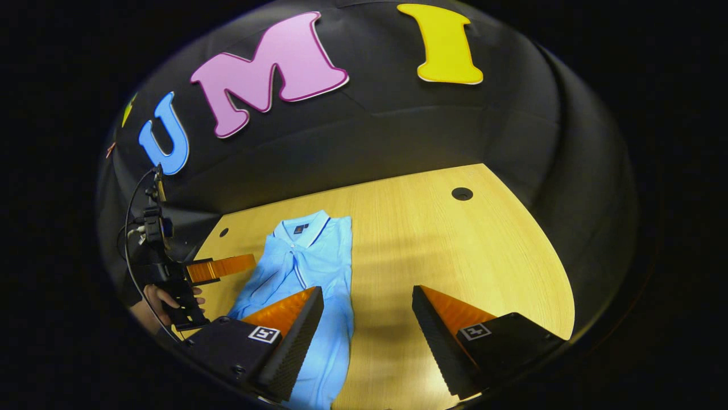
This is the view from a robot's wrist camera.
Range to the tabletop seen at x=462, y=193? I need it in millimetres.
408
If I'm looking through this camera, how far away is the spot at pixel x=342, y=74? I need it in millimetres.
271
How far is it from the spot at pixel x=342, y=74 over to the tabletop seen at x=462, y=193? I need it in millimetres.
414
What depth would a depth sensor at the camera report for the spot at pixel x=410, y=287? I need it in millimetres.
266
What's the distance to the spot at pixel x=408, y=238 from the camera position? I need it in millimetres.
350
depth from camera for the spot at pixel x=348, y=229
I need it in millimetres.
404
